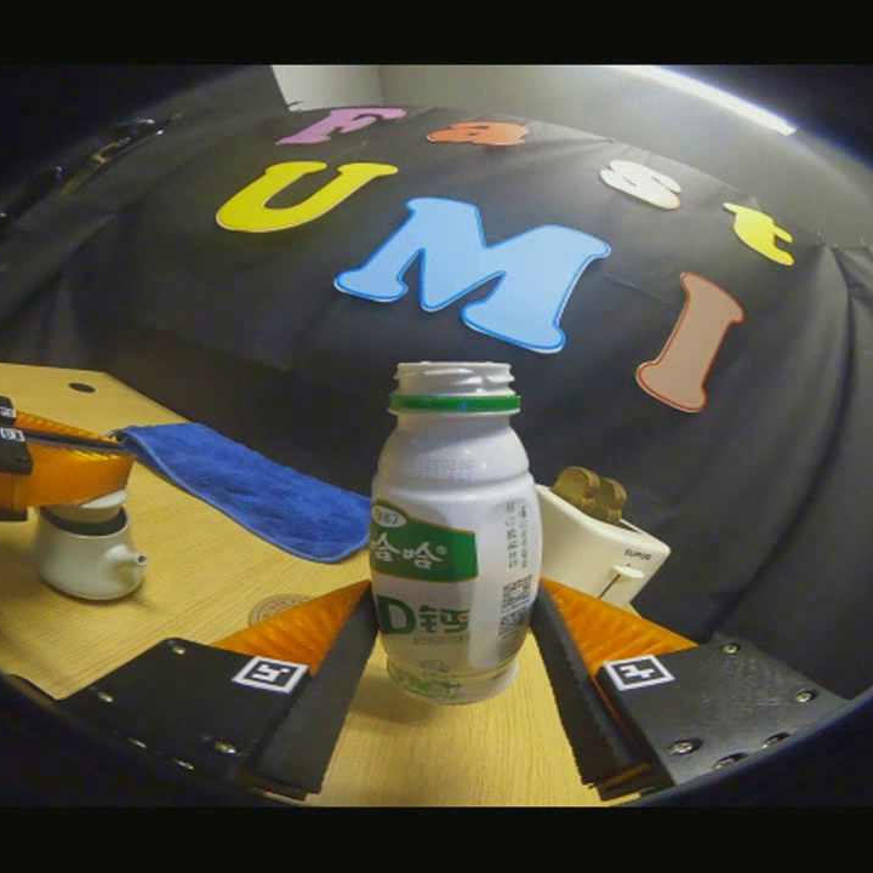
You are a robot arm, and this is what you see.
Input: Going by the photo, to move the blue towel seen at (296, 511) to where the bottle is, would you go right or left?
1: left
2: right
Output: 2
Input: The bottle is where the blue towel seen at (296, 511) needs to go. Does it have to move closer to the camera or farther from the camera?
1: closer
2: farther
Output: 1
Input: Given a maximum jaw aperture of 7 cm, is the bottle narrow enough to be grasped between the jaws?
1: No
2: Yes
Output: 2
